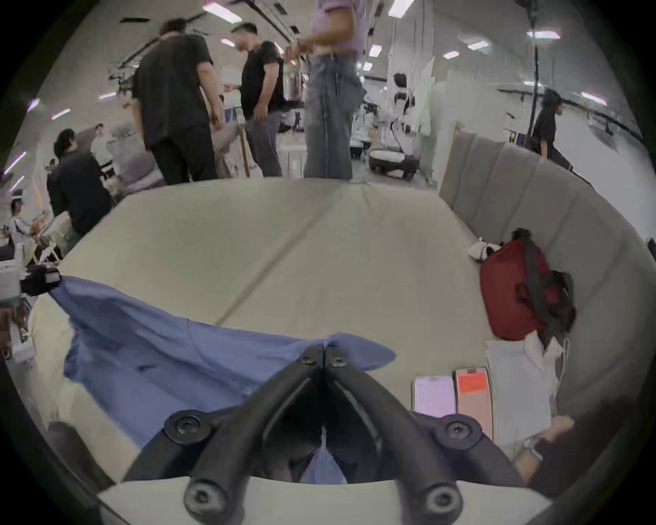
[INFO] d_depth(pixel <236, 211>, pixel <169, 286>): 25 centimetres
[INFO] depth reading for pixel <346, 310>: 34 centimetres
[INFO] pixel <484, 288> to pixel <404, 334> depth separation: 6 centimetres
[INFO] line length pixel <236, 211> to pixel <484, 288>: 74 centimetres
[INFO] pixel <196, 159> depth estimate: 84 centimetres
